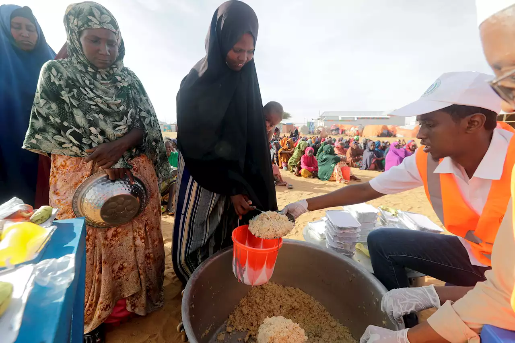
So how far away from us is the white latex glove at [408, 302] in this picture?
34 inches
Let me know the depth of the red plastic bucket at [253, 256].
37 inches
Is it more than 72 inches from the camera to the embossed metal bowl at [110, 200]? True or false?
false
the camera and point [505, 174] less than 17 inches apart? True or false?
false
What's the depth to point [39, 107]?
36 inches
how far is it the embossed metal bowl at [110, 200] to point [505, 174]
49 inches
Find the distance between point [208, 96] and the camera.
41 inches
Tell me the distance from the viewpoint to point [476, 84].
33 inches
